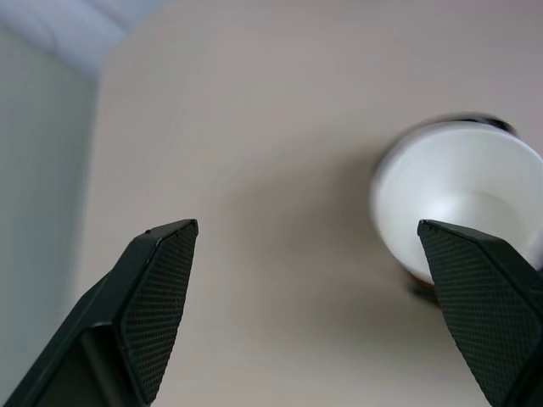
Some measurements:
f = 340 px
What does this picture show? Two dark gripper fingers are over a pale surface, with a round white container that looks like a cup or bowl partly behind the right finger.
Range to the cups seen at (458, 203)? Approx. 19.2 cm
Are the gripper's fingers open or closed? Open
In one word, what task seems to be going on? Grasping
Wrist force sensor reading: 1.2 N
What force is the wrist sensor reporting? The wrist sensor is reporting a force of 1.2 N.
